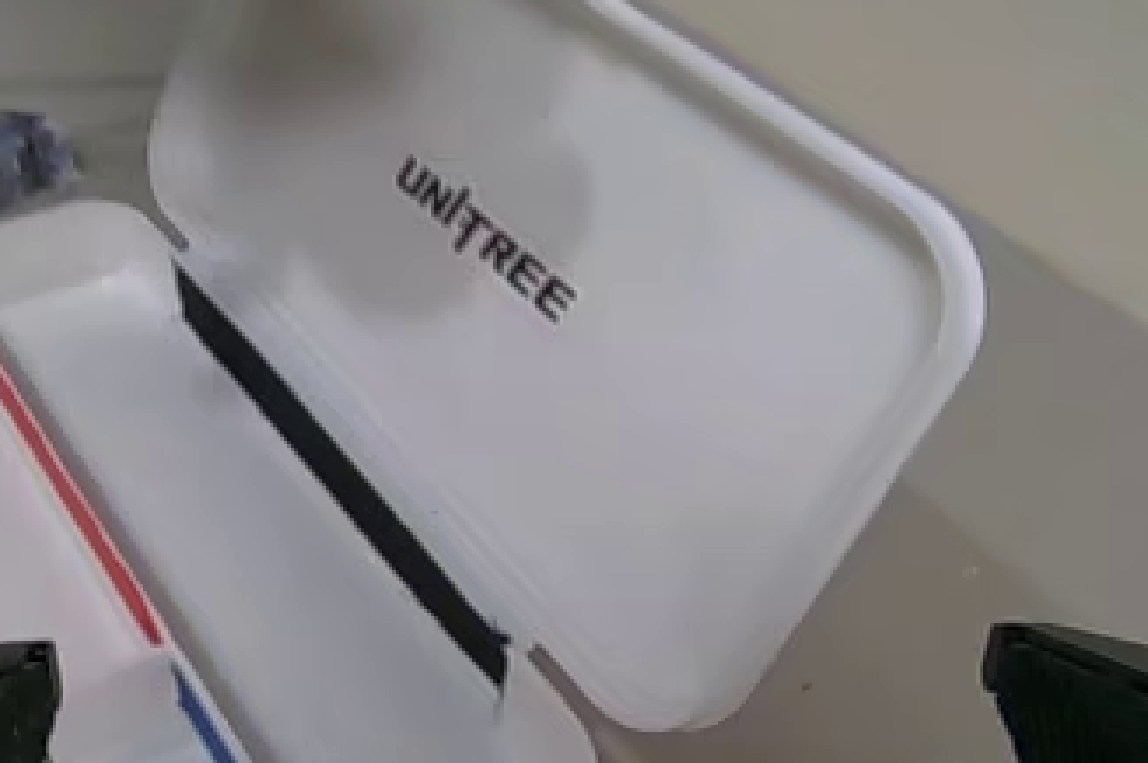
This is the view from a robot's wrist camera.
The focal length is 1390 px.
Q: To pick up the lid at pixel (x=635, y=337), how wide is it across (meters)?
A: My estimate is 0.089 meters.
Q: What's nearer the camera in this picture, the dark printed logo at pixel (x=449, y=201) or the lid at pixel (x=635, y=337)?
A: Should be the lid.
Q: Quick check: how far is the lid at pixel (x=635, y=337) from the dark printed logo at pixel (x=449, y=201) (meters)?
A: Roughly 0.052 meters.
